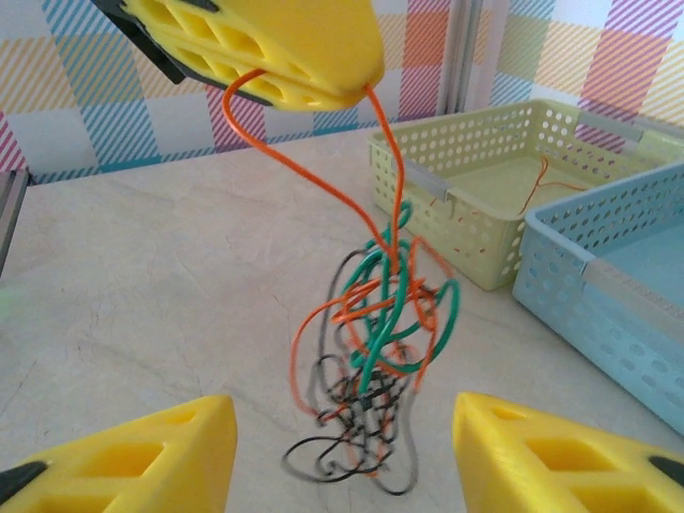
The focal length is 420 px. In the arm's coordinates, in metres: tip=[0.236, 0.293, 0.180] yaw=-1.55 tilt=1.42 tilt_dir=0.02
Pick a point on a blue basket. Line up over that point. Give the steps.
Blue basket: at (602, 273)
Going straight down, the gripper lands: below the picture
Error right in the picture: about 0.167 m
Error up in the picture: about 0.156 m
Picture right, in the arm's axes = (cos(yaw), sin(yaw)) = (cos(-1.55), sin(-1.55)) = (0.021, -1.000)
Picture up, in the arm's axes = (-sin(yaw), cos(yaw)) = (1.000, 0.021)
Move = error right * picture right + error up * picture up = 0.167 * (0.021, -1.000) + 0.156 * (1.000, 0.021) = (0.160, -0.164) m
Goal = tip + move = (0.236, 0.293) + (0.160, -0.164) = (0.396, 0.129) m
Distance to move = sqrt(0.160^2 + (-0.164)^2) = 0.229 m
Lined up to begin with (within 0.02 m)? 0.229 >= 0.02, so no
